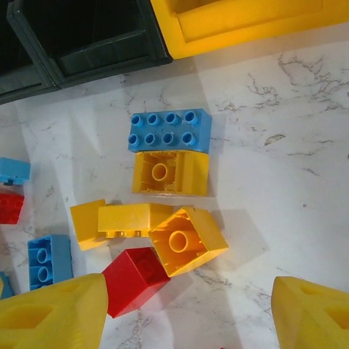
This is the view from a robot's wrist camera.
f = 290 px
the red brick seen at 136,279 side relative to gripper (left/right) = left
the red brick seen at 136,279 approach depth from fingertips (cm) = 8.0
